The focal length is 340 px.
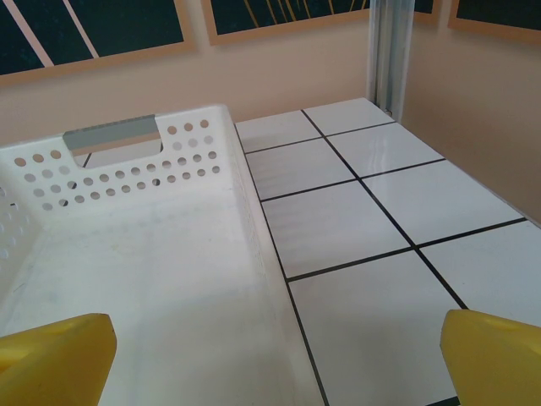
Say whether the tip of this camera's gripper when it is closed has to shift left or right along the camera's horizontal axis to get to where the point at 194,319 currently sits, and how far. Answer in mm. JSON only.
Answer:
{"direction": "left", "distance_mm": 51}

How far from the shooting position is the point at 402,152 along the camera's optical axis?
13.90 inches

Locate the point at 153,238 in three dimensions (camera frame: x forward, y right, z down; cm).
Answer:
(28.4, -10.0, 2.8)

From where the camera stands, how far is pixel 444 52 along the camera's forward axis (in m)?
0.383

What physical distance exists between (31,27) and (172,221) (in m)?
0.290

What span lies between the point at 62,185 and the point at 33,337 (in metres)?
0.268

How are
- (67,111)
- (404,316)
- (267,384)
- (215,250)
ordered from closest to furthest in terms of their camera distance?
(267,384) → (404,316) → (215,250) → (67,111)

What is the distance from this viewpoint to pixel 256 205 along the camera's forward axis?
172 mm

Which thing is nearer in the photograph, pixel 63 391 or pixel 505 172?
pixel 63 391

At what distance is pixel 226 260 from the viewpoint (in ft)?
0.835

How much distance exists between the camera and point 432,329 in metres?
0.193

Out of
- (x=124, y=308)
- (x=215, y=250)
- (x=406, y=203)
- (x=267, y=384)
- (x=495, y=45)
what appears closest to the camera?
(x=267, y=384)

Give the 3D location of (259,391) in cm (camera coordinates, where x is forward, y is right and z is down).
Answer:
(17.5, -0.6, 9.7)

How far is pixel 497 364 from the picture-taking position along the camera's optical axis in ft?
0.234

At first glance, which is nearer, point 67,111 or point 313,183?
point 313,183

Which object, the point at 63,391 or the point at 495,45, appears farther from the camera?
the point at 495,45

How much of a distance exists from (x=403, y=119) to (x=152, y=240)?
1.278 ft

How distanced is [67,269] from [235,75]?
31.7cm

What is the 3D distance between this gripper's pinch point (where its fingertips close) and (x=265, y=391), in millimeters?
103

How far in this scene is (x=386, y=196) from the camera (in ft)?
0.975

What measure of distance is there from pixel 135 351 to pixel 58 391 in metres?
0.144

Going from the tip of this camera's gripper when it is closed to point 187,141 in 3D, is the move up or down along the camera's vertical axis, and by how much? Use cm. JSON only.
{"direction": "up", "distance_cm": 9.4}

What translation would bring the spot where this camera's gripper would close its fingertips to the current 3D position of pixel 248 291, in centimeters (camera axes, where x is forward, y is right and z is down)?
(13.6, -1.7, 2.4)

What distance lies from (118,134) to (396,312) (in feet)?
0.860

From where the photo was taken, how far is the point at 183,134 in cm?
30.2

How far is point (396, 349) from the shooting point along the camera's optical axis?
0.186 meters

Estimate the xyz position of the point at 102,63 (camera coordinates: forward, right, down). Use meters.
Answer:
(0.409, -0.207, -0.177)
